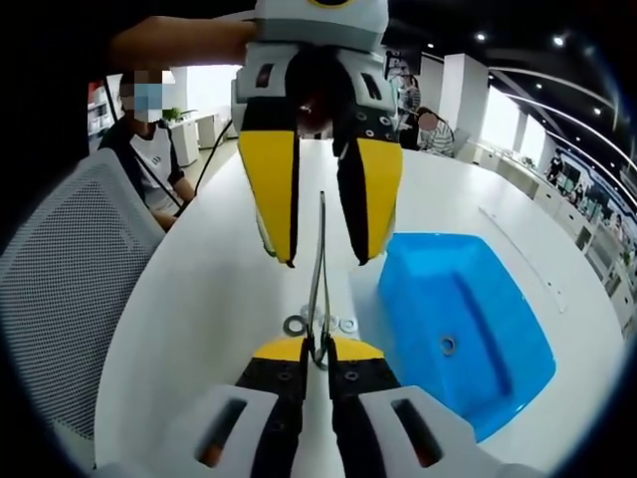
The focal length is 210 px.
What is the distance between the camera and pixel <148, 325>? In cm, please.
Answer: about 13.2 cm
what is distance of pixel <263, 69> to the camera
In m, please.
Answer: about 0.073 m
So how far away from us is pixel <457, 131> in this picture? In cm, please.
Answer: about 166.9 cm
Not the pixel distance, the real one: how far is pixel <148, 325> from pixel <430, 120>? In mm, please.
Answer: about 2339 mm
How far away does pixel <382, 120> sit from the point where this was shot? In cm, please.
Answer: about 8.0 cm
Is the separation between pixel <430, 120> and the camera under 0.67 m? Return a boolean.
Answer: false
